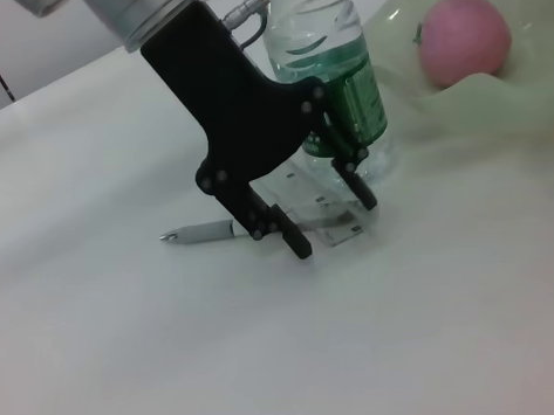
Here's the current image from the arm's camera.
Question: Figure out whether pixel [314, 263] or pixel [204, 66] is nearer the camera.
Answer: pixel [204, 66]

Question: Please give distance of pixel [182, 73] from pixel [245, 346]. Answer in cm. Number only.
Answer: 15.1

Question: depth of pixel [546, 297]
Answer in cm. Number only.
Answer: 35.0

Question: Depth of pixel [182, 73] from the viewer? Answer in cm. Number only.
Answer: 34.4

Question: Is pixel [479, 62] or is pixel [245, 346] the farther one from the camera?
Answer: pixel [479, 62]

